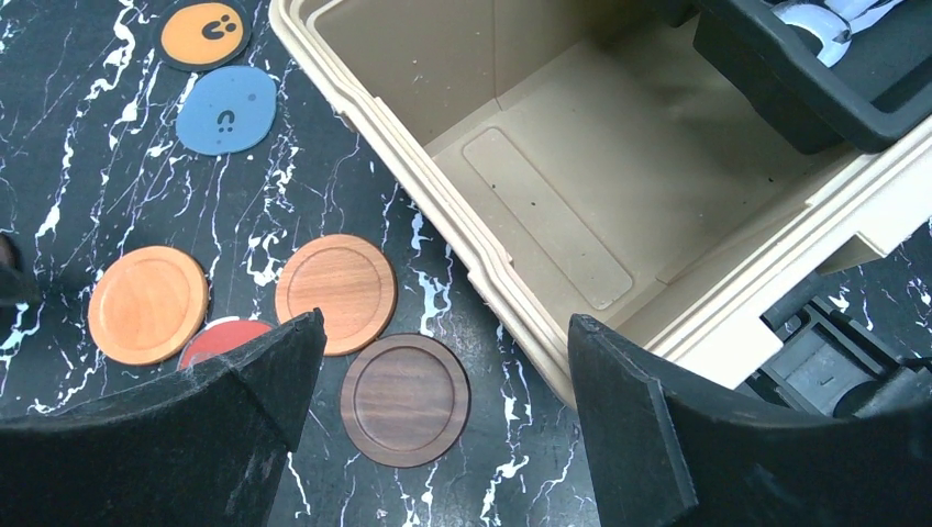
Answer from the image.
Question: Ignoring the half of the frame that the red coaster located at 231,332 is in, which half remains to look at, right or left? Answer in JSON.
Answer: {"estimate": "right"}

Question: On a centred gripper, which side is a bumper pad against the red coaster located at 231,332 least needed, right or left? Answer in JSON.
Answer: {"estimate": "right"}

